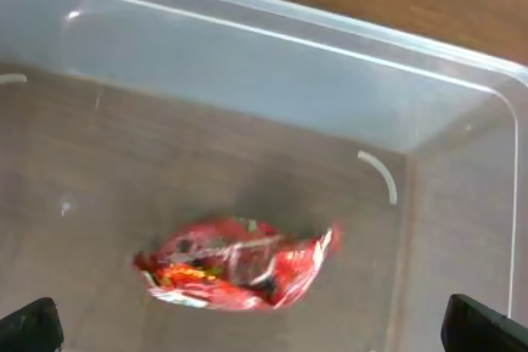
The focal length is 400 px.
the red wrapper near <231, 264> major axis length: 0.102 metres
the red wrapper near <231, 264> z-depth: 0.196 metres
